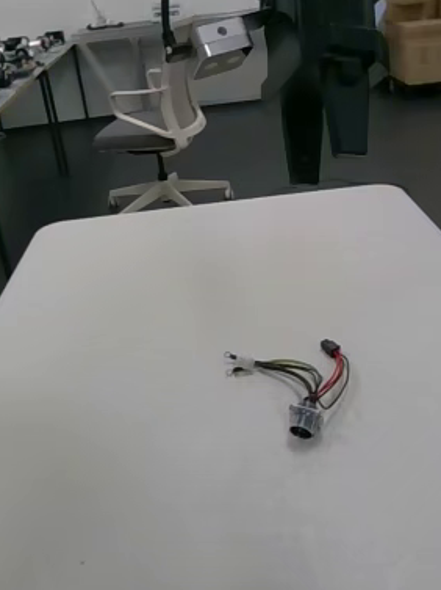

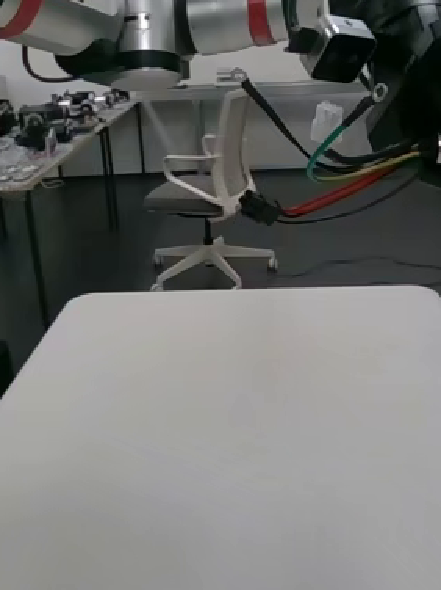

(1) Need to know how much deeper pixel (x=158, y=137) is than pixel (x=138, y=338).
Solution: 355.4 cm
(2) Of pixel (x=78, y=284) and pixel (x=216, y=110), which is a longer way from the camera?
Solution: pixel (x=216, y=110)
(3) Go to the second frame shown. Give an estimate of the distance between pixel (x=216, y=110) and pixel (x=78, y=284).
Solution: 213.9 cm
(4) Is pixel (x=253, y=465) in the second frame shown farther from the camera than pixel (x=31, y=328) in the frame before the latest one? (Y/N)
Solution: N
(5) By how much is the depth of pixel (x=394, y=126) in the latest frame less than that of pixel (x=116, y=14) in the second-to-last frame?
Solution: 378.0 cm
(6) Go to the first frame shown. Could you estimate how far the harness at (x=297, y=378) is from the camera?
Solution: 71.2 cm
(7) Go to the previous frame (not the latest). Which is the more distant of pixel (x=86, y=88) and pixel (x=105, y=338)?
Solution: pixel (x=86, y=88)
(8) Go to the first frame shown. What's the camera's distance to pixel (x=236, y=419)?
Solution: 66.7 cm
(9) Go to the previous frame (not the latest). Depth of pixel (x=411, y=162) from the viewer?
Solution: 323.7 cm
